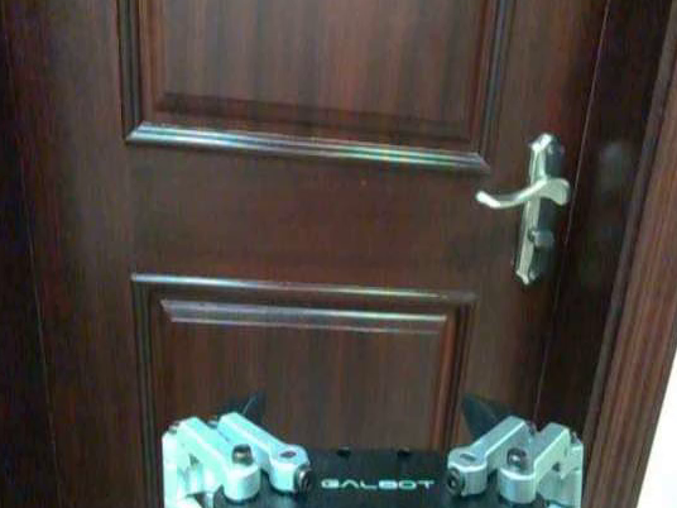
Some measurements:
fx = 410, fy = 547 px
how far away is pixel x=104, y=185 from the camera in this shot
0.496m
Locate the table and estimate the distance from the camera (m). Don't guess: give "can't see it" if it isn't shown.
can't see it
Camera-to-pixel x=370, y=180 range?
0.516m
